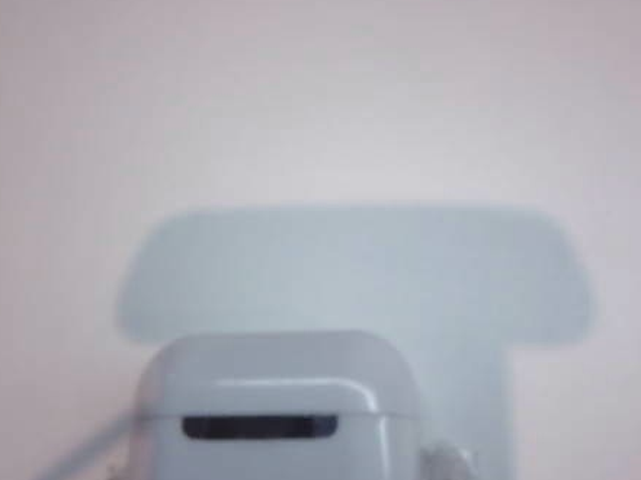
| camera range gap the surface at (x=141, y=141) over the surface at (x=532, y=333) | 2 cm |
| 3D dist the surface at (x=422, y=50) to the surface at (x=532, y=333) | 6 cm |
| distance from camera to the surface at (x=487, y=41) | 13 cm |
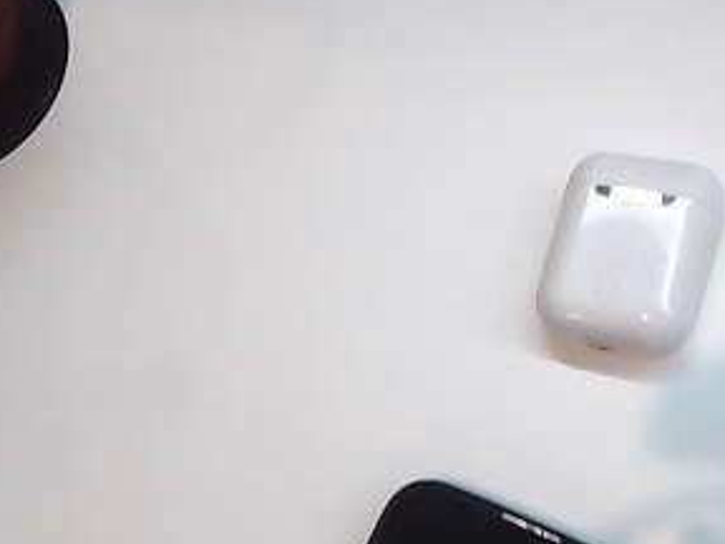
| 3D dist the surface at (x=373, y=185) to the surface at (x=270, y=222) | 4 cm |
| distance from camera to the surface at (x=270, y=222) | 38 cm |
